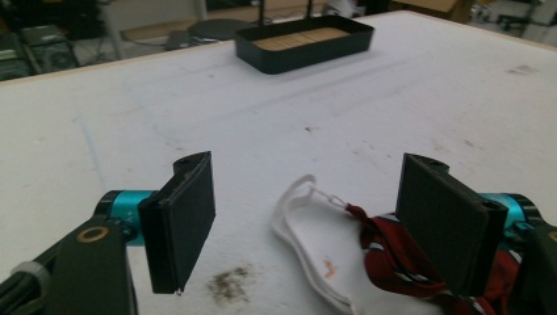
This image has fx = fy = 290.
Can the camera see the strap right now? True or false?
True

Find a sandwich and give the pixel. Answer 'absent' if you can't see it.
absent

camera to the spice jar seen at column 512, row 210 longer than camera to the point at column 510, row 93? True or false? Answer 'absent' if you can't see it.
absent

